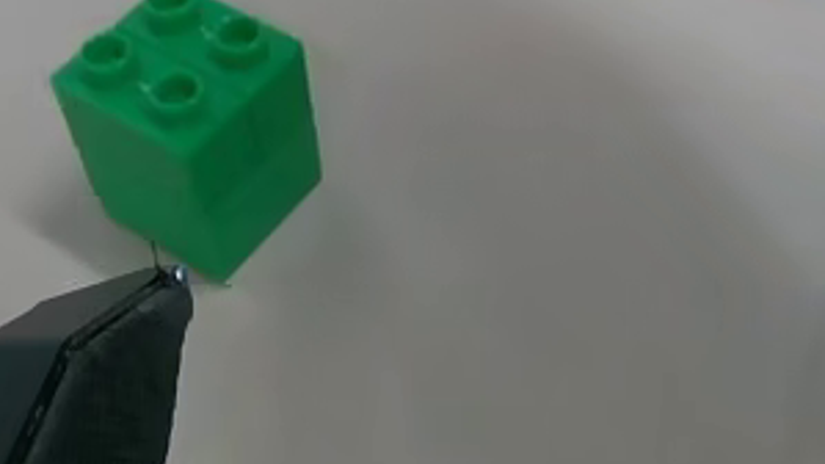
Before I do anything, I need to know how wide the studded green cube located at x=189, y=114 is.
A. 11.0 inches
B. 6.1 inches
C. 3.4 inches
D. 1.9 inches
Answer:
D. 1.9 inches
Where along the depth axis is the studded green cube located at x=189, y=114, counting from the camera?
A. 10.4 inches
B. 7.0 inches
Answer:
B. 7.0 inches
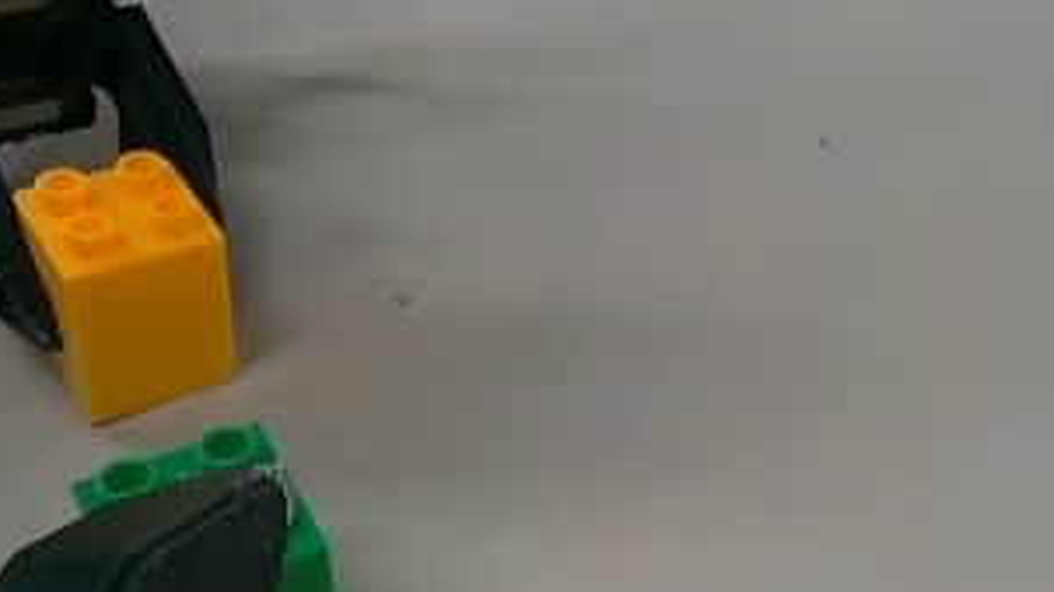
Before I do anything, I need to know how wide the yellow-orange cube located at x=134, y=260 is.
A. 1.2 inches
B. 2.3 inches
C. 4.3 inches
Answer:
A. 1.2 inches
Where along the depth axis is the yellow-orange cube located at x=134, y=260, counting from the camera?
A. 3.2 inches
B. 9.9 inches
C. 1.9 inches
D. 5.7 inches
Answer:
B. 9.9 inches
